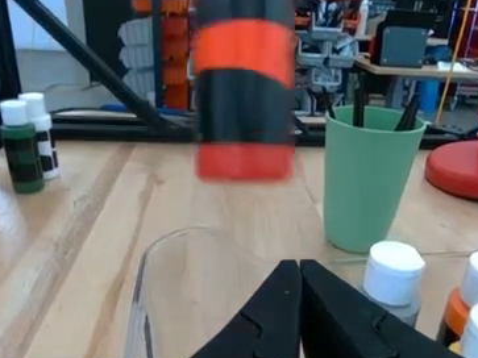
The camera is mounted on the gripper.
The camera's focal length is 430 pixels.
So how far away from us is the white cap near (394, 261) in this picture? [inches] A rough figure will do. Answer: About 8 in.
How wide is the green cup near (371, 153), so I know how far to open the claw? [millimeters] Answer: About 70 mm.
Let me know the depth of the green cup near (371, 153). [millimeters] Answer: About 345 mm.
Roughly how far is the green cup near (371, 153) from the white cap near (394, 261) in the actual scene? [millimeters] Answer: About 162 mm.
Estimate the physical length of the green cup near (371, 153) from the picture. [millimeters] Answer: About 134 mm.
